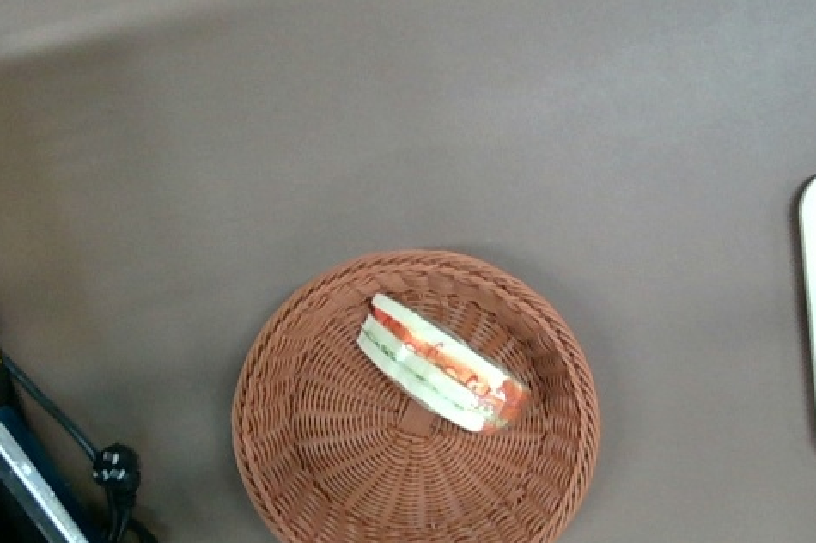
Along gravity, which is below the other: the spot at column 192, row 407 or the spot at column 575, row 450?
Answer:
The spot at column 192, row 407
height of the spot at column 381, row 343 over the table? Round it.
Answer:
0.05 metres
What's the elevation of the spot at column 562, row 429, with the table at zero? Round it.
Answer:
0.03 metres
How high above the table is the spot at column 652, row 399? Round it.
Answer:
0.00 metres
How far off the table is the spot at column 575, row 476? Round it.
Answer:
0.05 metres
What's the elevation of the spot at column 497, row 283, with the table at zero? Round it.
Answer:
0.05 metres
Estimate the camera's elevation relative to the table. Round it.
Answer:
0.56 metres
